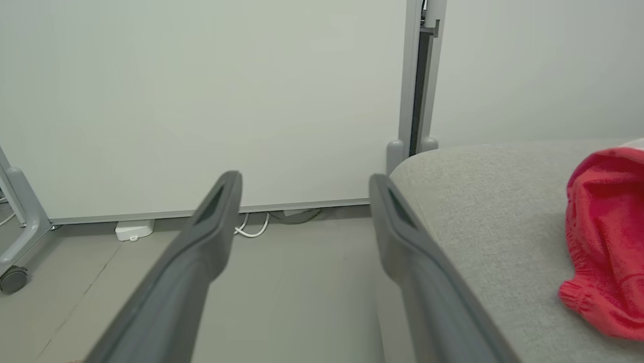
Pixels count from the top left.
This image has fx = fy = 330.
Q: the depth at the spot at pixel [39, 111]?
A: Estimated at 67.7 centimeters.
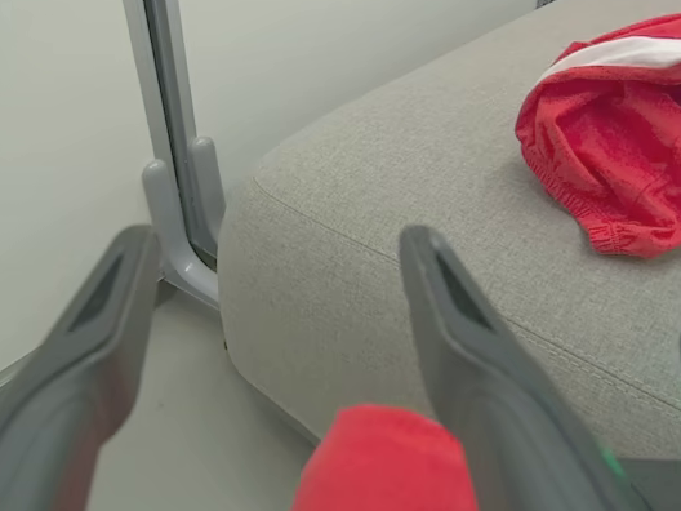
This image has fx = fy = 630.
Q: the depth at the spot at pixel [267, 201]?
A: Estimated at 54.9 centimeters.
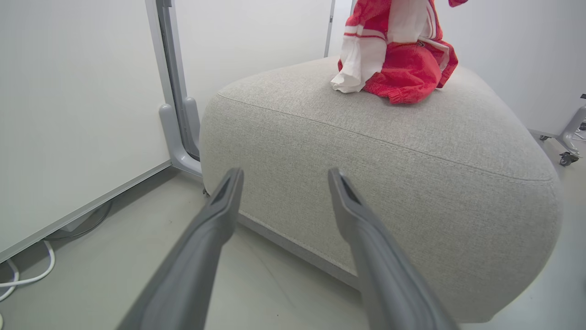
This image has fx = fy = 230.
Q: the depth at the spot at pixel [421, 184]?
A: Estimated at 24.9 centimeters.
